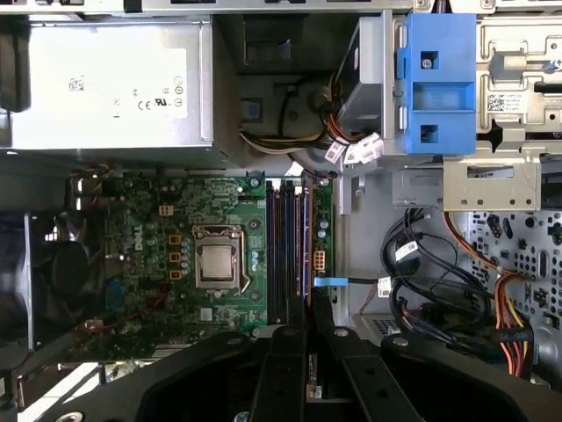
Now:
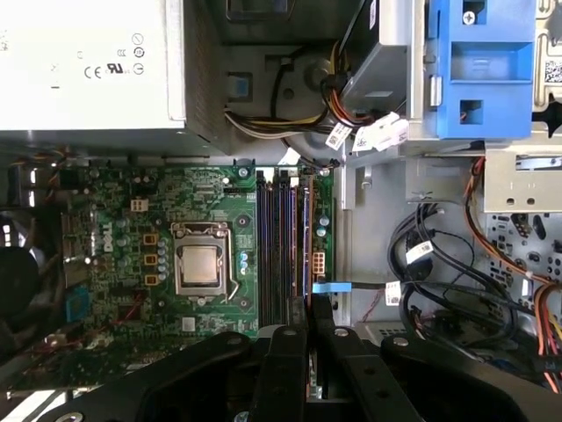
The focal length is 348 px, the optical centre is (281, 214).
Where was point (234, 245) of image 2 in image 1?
[247, 245]
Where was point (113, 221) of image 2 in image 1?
[143, 224]
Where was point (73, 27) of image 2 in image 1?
[130, 72]
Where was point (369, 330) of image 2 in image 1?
[364, 321]
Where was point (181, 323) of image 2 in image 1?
[200, 313]
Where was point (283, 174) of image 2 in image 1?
[288, 184]
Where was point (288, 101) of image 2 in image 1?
[293, 122]
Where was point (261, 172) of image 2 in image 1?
[270, 182]
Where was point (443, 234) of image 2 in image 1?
[430, 236]
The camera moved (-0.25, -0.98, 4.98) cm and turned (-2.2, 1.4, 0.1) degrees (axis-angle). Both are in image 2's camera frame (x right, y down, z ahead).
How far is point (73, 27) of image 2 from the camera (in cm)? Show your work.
In image 1: (130, 72)
Lens distortion: small
With the camera's turn undone = (130, 72) rotated by (2.2, -1.4, -0.1) degrees = (117, 55)
Parallax in x = 117 − 73 = 44 px
Pixels from centre = 117 − 281 = -164 px
Depth = (focal length × move right − pixels from centre × move ahead) ÷ parallax = (348 × (-0.25) − (-164) × 4.98) ÷ 44 = (-87 − (-816.72)) ÷ 44 = 729.72 ÷ 44 = 16.6 cm
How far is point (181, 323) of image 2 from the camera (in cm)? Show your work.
In image 1: (200, 313)
Lens distortion: small
With the camera's turn undone = (200, 313) rotated by (2.2, -1.4, -0.1) degrees = (192, 299)
Parallax in y = 299 − 323 = -24 px
Pixels from centre = 299 − 214 = 85 px
Depth = (focal length × move down − pixels from centre × move ahead) ÷ parallax = (348 × (-0.98) − 85 × 4.98) ÷ (-24) = (-341.04 − 423.3) ÷ (-24) = -764.34 ÷ (-24) = 31.8 cm
